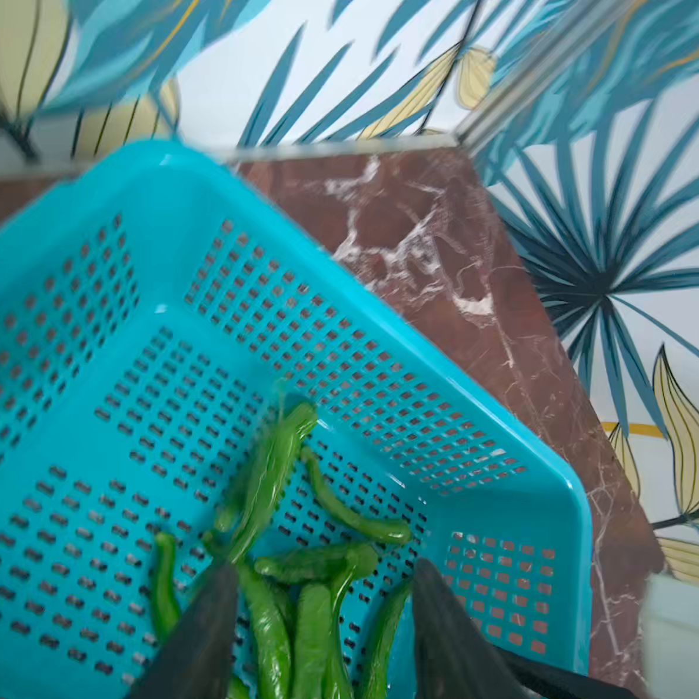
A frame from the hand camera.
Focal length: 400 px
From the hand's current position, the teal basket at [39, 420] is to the left.
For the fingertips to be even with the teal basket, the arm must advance 11.6 cm.
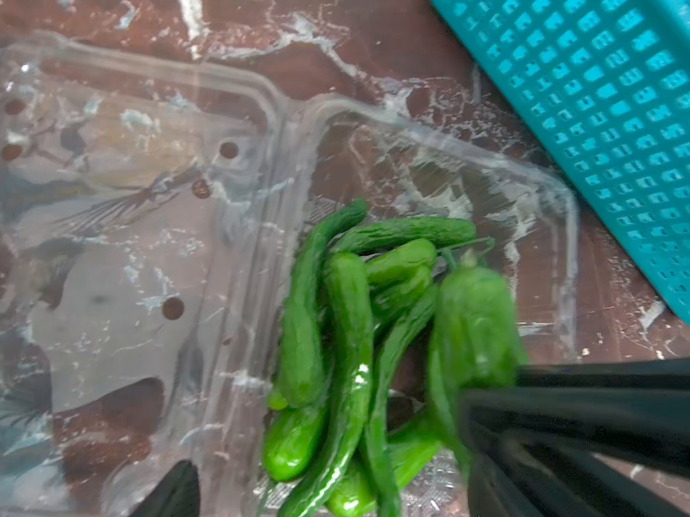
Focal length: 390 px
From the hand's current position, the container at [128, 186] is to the left.
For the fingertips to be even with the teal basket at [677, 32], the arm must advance 11.4 cm.
